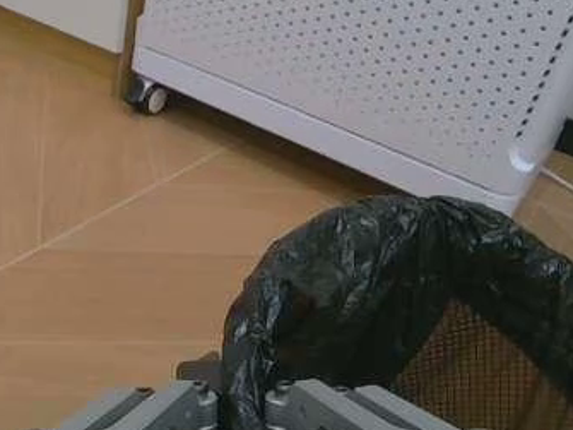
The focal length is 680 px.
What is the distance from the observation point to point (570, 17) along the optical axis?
2.262ft

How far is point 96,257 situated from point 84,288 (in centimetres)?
5.1

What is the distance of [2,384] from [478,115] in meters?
0.553

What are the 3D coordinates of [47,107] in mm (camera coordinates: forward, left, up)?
(937, 344, 155)

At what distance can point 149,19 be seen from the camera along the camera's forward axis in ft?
3.033

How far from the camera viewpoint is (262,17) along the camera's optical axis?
0.840 m

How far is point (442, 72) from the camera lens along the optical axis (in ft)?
2.503

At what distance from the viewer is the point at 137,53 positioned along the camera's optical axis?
95.4 centimetres

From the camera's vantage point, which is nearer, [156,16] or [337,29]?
[337,29]

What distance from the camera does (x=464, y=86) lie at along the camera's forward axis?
0.758 meters

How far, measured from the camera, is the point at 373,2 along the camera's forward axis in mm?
769

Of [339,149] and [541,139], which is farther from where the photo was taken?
[339,149]

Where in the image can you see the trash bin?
(537, 365)

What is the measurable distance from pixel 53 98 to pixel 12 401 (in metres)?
0.573

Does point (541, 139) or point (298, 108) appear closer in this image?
point (541, 139)

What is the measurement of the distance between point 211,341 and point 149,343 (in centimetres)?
5.7

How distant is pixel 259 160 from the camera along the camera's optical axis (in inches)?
37.15

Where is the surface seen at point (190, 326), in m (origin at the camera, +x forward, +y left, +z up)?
(0.630, 0.091, -0.105)
